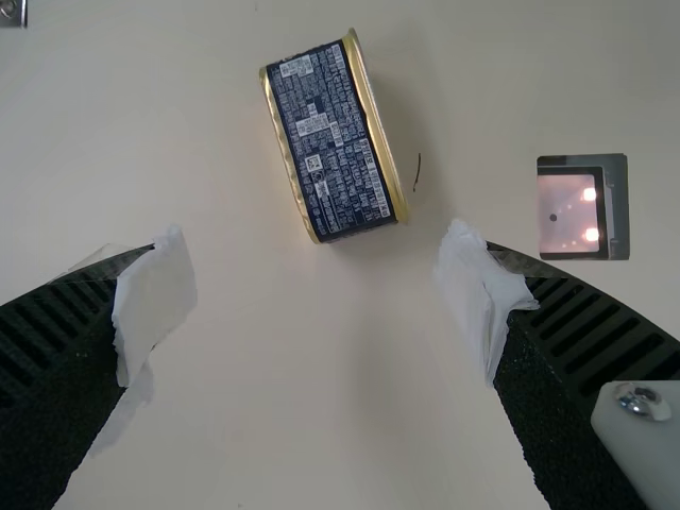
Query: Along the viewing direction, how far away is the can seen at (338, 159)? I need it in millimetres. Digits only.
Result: 197
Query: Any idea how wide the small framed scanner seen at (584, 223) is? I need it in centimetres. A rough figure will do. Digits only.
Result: 5
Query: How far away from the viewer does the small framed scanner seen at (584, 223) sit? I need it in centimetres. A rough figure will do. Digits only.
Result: 24
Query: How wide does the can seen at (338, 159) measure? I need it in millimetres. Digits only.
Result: 49
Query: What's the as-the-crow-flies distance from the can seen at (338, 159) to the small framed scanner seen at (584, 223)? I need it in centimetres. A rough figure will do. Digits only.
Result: 15
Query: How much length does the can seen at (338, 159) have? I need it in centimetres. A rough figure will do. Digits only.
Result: 9
